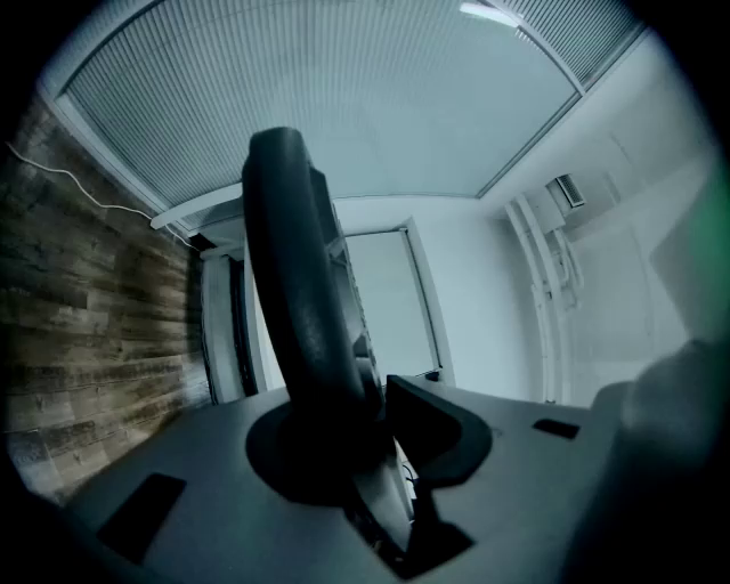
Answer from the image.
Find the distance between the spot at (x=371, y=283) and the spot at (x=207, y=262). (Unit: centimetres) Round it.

Straight line: 135 centimetres.

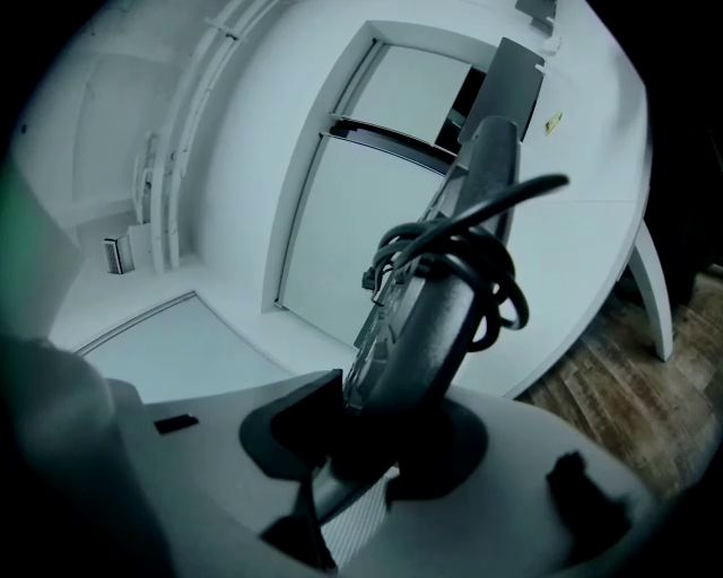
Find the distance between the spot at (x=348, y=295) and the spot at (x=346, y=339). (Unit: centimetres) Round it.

Straight line: 36 centimetres.

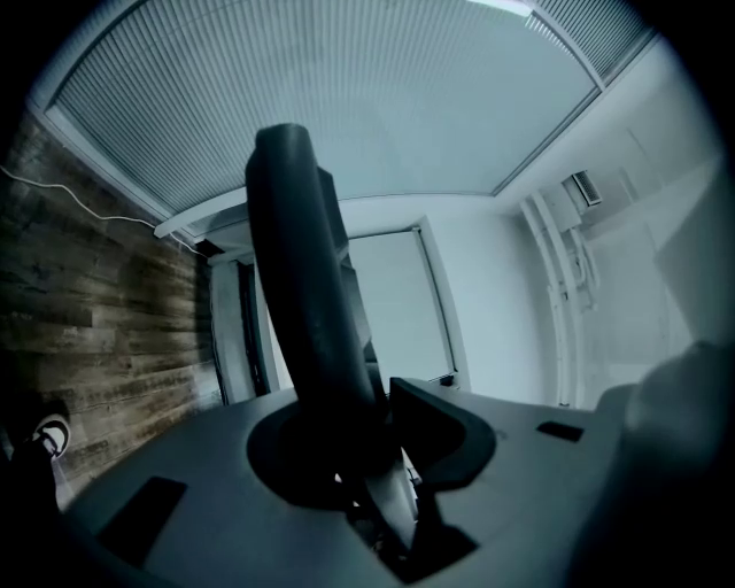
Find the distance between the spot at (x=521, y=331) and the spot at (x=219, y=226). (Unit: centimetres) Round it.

Straight line: 261 centimetres.

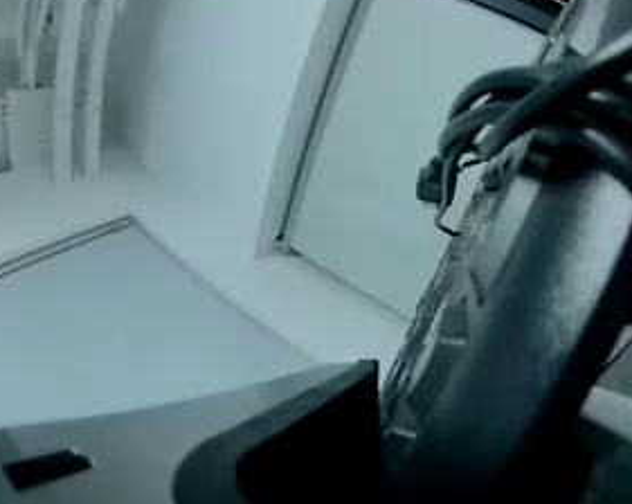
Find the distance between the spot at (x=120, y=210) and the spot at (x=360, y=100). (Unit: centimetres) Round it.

Straight line: 130 centimetres.

